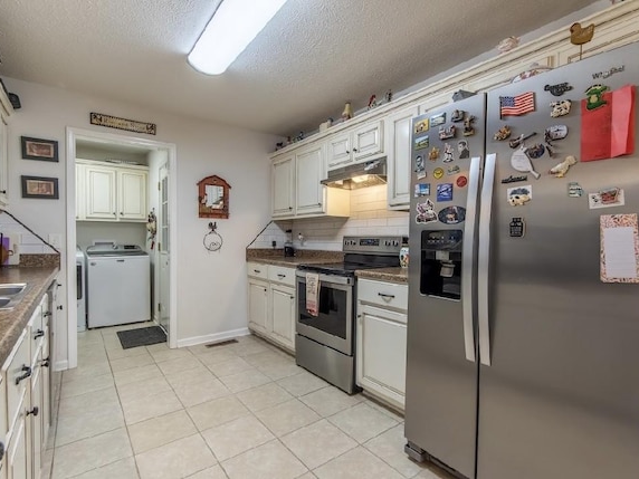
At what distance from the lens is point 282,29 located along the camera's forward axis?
206 cm

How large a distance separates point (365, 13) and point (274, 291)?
8.18ft

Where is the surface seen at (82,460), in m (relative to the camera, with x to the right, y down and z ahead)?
(-1.23, 1.15, 1.80)

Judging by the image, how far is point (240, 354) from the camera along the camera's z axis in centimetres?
337

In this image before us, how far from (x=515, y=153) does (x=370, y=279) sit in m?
1.23

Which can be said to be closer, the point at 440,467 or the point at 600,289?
the point at 600,289

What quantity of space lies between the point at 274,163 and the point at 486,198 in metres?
3.04

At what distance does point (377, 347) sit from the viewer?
229cm

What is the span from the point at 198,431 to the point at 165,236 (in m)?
2.50

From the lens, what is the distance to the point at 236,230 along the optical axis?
393 centimetres

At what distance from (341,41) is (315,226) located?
2.08 m

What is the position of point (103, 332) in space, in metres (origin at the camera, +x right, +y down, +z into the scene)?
(-2.59, 1.11, 4.14)

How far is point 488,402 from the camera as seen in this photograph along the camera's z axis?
1434 mm

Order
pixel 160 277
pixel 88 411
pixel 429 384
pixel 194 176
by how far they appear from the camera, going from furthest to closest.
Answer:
1. pixel 160 277
2. pixel 194 176
3. pixel 88 411
4. pixel 429 384

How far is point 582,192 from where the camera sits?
3.83 ft

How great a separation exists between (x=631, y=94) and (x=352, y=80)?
6.56 ft

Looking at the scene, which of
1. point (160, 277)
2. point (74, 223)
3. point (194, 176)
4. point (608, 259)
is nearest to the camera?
point (608, 259)

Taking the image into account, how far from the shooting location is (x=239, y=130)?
3937mm

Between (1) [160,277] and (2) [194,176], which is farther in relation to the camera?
(1) [160,277]

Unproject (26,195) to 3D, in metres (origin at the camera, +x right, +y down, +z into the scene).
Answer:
(-2.41, -0.36, 2.87)

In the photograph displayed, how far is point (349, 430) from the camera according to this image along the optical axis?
2.07m

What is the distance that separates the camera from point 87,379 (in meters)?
2.80
